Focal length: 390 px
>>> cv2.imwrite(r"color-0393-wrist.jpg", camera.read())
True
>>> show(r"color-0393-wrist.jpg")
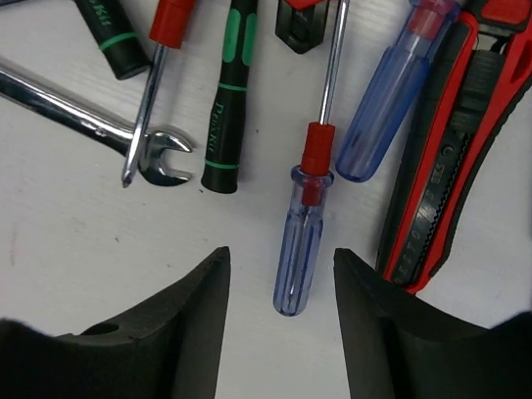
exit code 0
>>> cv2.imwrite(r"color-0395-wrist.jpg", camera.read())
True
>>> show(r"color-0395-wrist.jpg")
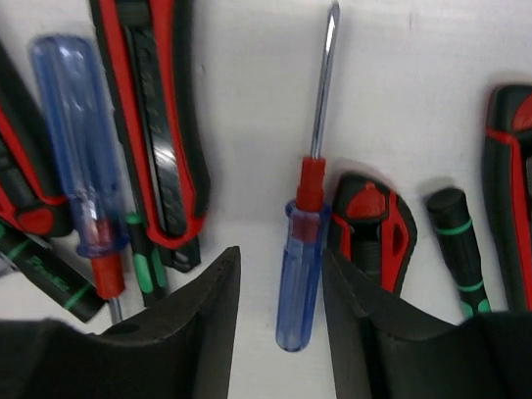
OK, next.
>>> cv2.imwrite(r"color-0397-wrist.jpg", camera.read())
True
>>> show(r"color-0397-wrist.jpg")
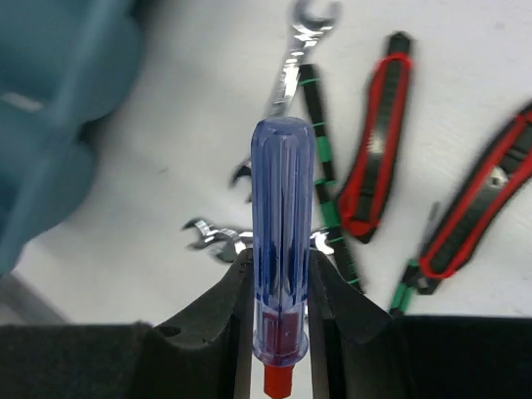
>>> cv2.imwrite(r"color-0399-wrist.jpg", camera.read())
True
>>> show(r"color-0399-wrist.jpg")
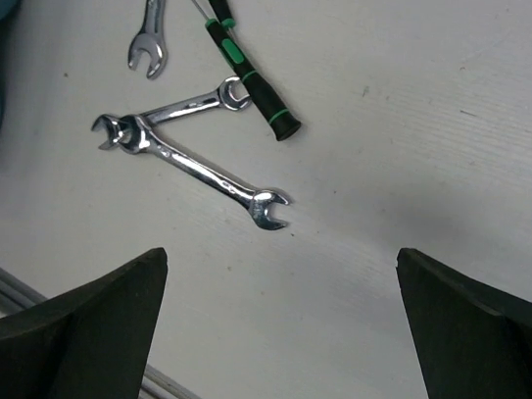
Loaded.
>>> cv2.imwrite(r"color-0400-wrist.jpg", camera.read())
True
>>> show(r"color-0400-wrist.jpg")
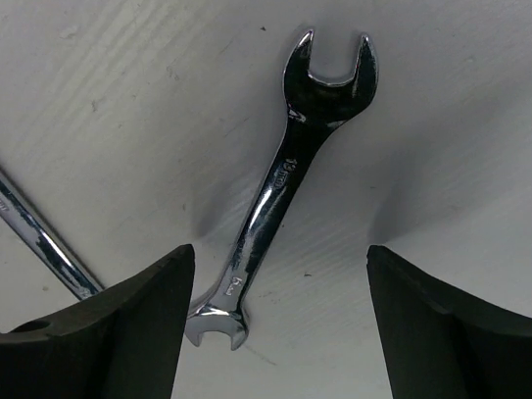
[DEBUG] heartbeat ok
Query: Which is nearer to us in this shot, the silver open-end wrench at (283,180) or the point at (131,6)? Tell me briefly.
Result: The point at (131,6), it seems.
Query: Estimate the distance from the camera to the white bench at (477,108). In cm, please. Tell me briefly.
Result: I'd estimate 11.7 centimeters.
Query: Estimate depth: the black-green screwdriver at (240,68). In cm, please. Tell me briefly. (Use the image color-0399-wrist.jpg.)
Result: About 25.9 centimeters.
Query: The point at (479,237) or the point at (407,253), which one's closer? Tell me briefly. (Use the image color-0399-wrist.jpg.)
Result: Should be the point at (407,253).
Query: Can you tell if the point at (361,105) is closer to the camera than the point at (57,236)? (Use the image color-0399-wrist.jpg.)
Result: Yes
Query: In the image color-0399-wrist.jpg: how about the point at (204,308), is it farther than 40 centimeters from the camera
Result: No
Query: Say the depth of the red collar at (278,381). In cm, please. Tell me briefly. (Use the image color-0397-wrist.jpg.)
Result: It's about 12.3 centimeters away.
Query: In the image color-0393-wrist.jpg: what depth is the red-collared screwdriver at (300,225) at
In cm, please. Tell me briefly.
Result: I'd say 18.5 centimeters.
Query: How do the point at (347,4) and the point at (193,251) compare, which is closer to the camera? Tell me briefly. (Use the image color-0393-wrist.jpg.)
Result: The point at (347,4), by the look of it.
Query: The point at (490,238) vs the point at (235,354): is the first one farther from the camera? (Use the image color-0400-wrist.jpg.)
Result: No
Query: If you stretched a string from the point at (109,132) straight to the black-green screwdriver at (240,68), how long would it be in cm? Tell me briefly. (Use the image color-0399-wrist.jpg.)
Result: I get 13.2 centimeters.
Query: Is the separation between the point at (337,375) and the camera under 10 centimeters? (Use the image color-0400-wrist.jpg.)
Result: No
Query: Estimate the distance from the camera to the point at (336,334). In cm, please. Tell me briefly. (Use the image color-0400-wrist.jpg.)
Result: It's about 18.1 centimeters away.
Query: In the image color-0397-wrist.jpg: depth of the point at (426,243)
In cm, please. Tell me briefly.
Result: It's roughly 28.3 centimeters from the lens.
